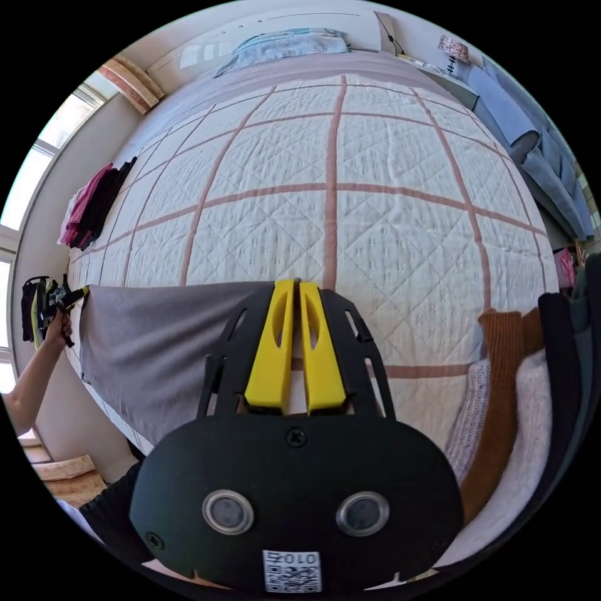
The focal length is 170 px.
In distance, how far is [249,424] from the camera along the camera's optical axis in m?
0.05

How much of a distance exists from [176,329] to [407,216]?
0.910ft

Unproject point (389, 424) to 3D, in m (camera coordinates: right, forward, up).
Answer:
(0.030, 0.046, -0.039)

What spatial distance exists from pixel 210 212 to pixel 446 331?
30.0cm

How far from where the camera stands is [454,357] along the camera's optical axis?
12.9cm

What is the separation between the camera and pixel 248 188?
0.18 m

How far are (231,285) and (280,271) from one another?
0.05 metres

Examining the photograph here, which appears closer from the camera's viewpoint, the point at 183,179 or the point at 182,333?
the point at 182,333

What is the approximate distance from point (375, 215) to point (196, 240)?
209 millimetres

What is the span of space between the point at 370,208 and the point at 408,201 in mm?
45

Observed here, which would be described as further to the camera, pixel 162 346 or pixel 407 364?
pixel 162 346

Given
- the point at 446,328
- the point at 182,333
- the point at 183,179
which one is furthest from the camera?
the point at 183,179

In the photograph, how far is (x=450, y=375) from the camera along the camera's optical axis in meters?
0.13

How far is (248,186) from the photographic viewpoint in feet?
0.60

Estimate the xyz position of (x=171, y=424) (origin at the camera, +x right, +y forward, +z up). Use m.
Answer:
(-0.175, 0.164, -0.160)

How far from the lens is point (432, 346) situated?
0.14 m

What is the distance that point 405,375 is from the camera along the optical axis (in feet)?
0.45

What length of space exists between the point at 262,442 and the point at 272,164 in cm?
26.3

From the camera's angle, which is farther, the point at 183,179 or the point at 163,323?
the point at 183,179

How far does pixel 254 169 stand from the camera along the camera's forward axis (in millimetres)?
184

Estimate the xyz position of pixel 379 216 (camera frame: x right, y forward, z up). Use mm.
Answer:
(78, 151, 90)

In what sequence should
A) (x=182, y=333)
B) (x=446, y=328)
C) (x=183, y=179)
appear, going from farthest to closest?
(x=183, y=179)
(x=182, y=333)
(x=446, y=328)

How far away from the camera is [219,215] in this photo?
0.609ft
